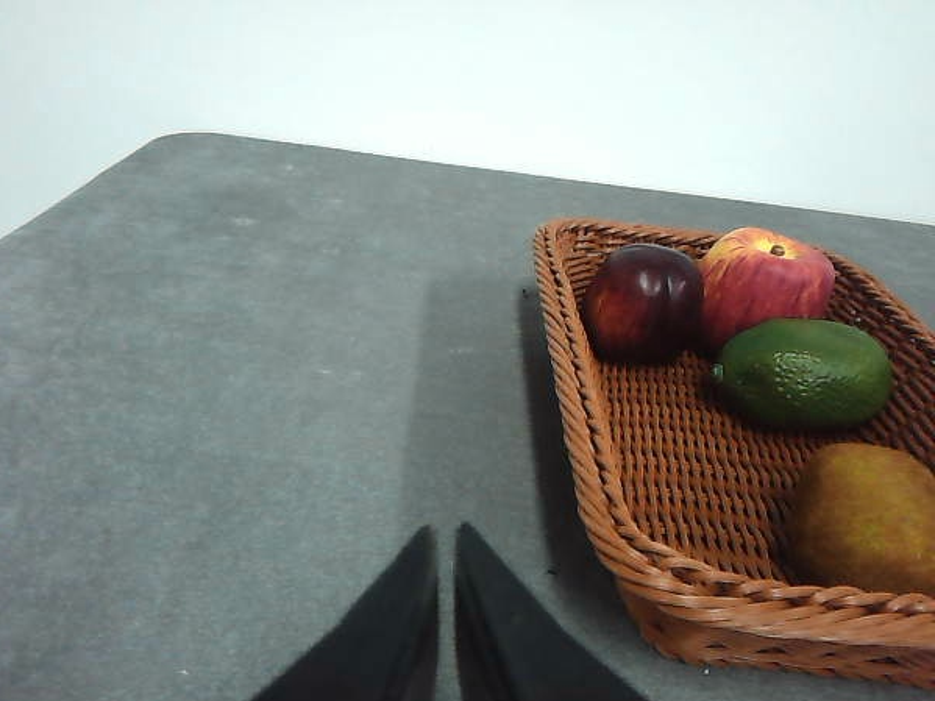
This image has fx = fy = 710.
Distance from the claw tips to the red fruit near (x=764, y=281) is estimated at 29.9 centimetres.
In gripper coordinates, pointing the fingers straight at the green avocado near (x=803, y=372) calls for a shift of 16.1 centimetres to the right and 4.2 centimetres down.
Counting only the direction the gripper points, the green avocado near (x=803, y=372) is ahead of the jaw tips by 20.0 centimetres.
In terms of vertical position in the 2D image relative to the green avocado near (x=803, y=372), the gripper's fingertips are further down.
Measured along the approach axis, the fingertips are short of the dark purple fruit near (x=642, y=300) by 24.8 centimetres.
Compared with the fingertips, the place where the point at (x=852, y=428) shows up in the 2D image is higher.
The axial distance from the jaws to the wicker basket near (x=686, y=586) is 5.7 centimetres.
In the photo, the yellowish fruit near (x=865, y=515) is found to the right of the gripper.
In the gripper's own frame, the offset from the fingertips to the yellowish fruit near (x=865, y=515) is 14.0 centimetres to the right, 5.7 centimetres down and 10.3 centimetres forward.
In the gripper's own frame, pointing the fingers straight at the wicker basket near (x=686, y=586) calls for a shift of 6.4 centimetres to the right and 5.1 centimetres down.
